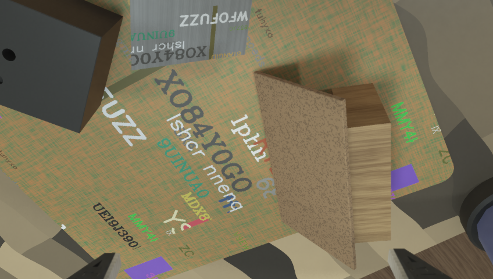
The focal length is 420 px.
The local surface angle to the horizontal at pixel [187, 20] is 38 degrees.
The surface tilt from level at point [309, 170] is 48 degrees.
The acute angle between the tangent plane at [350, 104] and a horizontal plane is 90 degrees.
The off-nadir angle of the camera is 33 degrees.
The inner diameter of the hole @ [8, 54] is 0.9cm.
